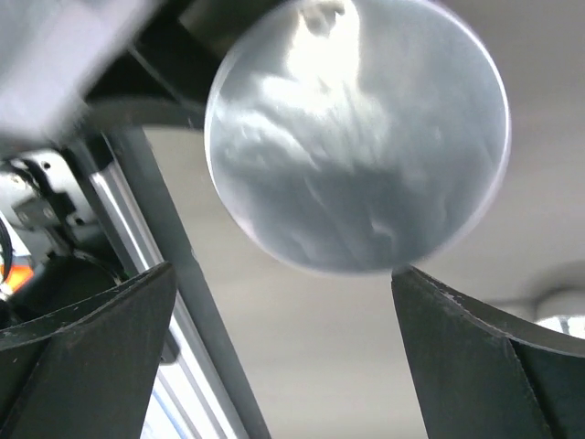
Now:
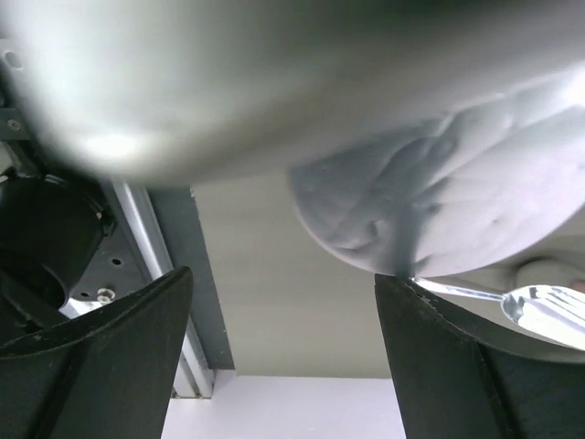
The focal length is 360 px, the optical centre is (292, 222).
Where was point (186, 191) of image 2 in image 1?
[190, 256]
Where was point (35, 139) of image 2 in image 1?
[64, 221]
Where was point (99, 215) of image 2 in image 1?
[116, 280]
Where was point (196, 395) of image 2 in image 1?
out of view
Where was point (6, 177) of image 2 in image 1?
[48, 258]
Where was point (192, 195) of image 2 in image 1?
[195, 259]
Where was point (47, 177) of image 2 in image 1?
[75, 253]
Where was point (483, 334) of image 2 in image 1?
on the gripper
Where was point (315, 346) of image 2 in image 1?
[347, 411]
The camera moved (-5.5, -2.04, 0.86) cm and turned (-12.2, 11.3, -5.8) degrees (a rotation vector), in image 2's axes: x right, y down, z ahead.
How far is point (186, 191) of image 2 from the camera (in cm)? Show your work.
Match in image 1: (190, 256)
Lens distortion: small
With the camera's turn undone = (190, 256) rotated by (12.2, -11.3, 5.8) degrees = (107, 163)
Disparity in x = 107 - 186 = -79 px
Pixels from centre = 107 - 292 = -185 px
Depth = (focal length * move right - pixels from centre * move ahead) / disparity = (360 * (-5.5) - (-185) * 0.86) / (-79) = (-1980 - (-159.1)) / (-79) = -1820.9 / (-79) = 23.0 cm
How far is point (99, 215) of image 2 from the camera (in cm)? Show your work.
Match in image 1: (116, 280)
Lens distortion: small
With the camera's turn undone = (116, 280) rotated by (12.2, -11.3, 5.8) degrees = (17, 181)
Disparity in x = 17 - 99 = -82 px
Pixels from centre = 17 - 292 = -275 px
Depth = (focal length * move right - pixels from centre * move ahead) / disparity = (360 * (-5.5) - (-275) * 0.86) / (-82) = (-1980 - (-236.5)) / (-82) = -1743.5 / (-82) = 21.3 cm
